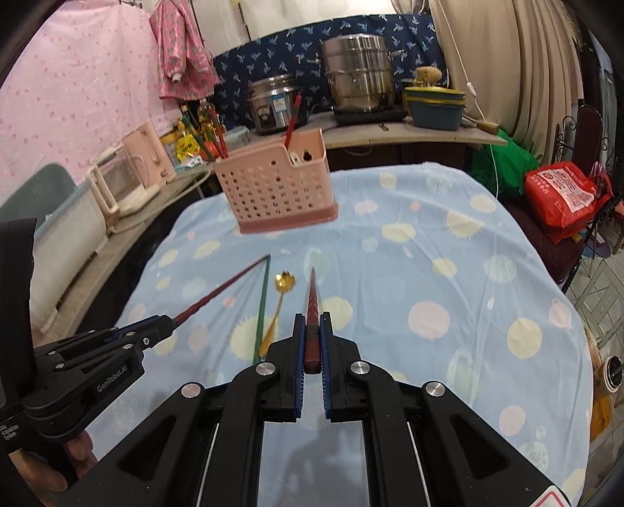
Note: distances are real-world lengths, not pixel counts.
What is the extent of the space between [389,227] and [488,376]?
0.812ft

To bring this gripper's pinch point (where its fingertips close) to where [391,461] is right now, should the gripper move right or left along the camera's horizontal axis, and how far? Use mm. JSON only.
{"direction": "right", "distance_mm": 16}

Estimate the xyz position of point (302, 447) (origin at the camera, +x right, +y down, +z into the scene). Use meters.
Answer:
(-0.010, 0.162, 0.166)

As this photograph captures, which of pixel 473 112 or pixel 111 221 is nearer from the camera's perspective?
pixel 111 221

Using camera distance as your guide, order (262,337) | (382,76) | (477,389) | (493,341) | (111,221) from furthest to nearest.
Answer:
(382,76) > (111,221) > (262,337) > (493,341) > (477,389)

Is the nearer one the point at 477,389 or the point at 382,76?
the point at 477,389

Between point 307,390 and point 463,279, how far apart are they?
0.217m

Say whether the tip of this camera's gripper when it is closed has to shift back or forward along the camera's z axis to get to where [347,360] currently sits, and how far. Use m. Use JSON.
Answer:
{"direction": "back", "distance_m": 0.047}

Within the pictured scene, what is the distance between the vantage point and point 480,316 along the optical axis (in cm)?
20.9

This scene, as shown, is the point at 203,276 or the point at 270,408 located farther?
the point at 203,276

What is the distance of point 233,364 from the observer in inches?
9.60

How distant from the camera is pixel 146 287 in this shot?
386 mm

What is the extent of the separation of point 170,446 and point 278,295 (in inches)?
10.58

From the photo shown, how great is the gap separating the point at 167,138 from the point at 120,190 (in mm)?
425

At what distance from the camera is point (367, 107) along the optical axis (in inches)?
29.74

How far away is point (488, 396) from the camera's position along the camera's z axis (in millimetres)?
150

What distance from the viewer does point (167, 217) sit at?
2.338ft

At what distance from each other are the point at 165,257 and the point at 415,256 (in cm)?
47.6

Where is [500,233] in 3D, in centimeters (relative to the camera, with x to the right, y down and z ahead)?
(26.5, -4.1, 26.7)

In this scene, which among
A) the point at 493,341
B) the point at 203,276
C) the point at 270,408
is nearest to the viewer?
the point at 270,408

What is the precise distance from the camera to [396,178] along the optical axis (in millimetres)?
424

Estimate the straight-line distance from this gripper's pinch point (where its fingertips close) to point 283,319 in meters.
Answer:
0.155

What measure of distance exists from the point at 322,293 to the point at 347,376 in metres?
0.220

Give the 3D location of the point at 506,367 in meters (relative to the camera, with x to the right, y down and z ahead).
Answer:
(0.186, 0.101, 0.161)

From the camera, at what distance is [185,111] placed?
90.9cm

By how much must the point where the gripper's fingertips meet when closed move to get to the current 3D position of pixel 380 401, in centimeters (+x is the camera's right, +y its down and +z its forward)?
(1.7, 0.3, -7.1)

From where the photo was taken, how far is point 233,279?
1.149 feet
